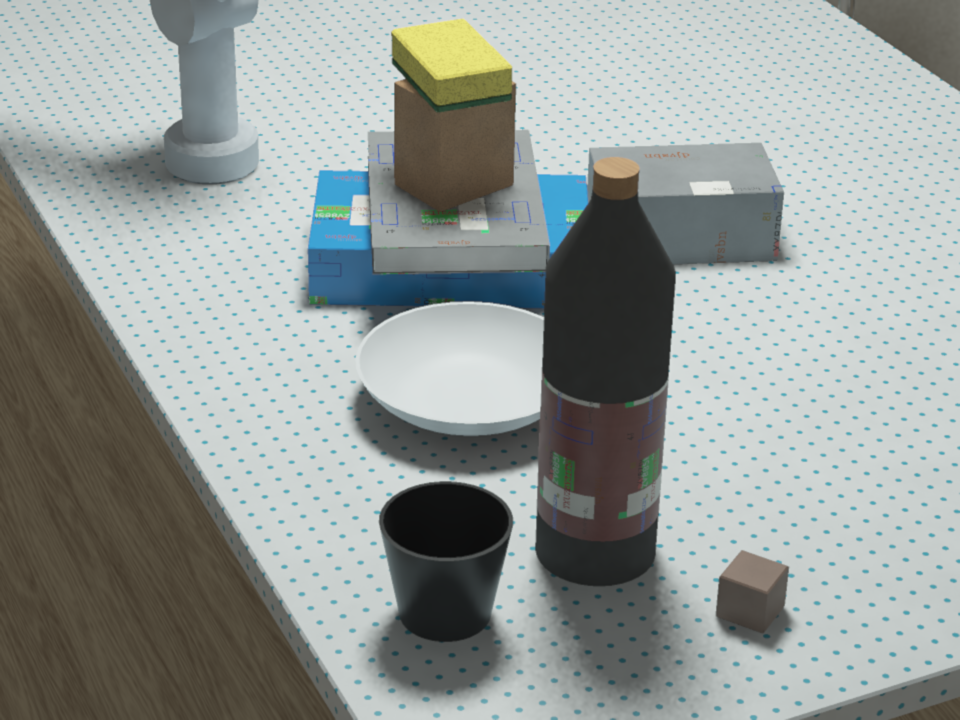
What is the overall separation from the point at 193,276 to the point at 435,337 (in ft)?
0.813

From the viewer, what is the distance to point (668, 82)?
231.6 centimetres

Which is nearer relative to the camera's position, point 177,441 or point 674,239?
point 177,441

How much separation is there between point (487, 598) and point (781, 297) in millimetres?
533

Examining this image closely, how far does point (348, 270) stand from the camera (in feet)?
6.257

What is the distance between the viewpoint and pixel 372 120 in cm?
222.9

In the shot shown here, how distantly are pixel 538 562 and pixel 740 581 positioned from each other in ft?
0.512

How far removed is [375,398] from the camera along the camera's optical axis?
1.744 m

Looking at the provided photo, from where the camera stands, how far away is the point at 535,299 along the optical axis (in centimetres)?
192.1

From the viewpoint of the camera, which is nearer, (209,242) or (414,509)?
(414,509)

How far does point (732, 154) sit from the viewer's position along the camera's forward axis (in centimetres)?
202.5

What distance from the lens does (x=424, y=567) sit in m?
1.499

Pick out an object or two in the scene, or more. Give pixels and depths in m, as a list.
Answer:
- cube (752, 591): 1.545 m
- cup (445, 531): 1.580 m

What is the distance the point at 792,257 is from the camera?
2.010 metres

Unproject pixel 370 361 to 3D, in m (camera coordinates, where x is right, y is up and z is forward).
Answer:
(-0.087, -0.001, 1.799)

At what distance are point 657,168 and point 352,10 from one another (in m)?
0.586

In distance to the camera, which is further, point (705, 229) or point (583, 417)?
point (705, 229)

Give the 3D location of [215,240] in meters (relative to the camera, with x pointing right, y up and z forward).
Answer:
(-0.237, 0.107, 2.018)
